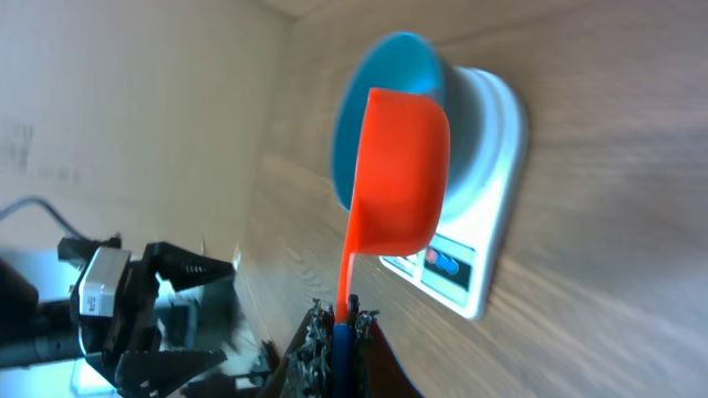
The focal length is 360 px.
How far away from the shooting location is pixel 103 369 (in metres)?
0.29

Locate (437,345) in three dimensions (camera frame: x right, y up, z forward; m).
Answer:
(0.085, -0.146, 0.353)

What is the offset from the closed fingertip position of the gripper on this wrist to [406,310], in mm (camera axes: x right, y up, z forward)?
(62, -91, 306)

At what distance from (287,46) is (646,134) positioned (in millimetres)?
956

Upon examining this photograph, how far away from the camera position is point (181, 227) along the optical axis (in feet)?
3.39

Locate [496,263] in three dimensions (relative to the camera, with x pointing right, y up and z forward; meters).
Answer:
(0.126, -0.058, 0.310)

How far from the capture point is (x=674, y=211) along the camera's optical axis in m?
0.21

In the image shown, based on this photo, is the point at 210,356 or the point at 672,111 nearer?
the point at 672,111

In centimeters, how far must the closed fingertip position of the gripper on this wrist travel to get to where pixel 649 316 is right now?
21.7

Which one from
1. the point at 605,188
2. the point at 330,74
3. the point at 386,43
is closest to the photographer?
the point at 605,188

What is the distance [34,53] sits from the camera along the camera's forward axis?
786 mm

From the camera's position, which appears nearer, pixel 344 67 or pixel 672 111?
pixel 672 111

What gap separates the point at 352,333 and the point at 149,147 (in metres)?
1.02

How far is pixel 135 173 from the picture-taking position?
0.94 m

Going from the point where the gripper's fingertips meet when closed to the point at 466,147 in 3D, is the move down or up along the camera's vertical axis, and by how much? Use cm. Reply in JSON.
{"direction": "up", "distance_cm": 7.5}

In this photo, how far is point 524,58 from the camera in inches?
12.60

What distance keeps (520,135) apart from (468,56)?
0.448 feet

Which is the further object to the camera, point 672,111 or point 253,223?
point 253,223

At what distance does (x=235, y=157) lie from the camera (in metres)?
1.05

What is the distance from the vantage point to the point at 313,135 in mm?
741

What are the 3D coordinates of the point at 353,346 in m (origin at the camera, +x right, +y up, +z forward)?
(0.001, -0.031, 0.074)

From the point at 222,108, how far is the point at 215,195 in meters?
0.25

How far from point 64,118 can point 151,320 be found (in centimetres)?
75.4

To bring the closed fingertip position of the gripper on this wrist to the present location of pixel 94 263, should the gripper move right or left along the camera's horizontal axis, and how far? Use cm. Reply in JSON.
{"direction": "left", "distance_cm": 19.7}

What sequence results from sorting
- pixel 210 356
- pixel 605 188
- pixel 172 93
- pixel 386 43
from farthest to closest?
pixel 172 93, pixel 386 43, pixel 210 356, pixel 605 188

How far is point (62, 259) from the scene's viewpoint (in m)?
0.28

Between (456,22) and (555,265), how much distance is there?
0.961 feet
